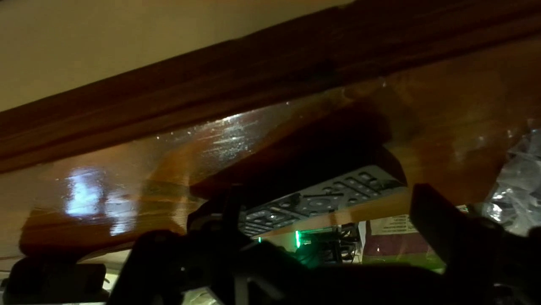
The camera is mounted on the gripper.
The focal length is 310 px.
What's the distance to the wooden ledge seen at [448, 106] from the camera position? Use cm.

It's about 16.3 centimeters away.

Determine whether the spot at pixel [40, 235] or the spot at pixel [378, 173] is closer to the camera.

The spot at pixel [378, 173] is closer.

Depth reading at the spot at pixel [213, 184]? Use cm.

22.5 centimeters from the camera.

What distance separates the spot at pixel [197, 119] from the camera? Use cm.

I'd say 15.8 centimeters.

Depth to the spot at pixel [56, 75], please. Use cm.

39.1 centimeters from the camera.

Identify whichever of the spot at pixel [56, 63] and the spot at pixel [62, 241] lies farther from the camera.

Farther: the spot at pixel [56, 63]

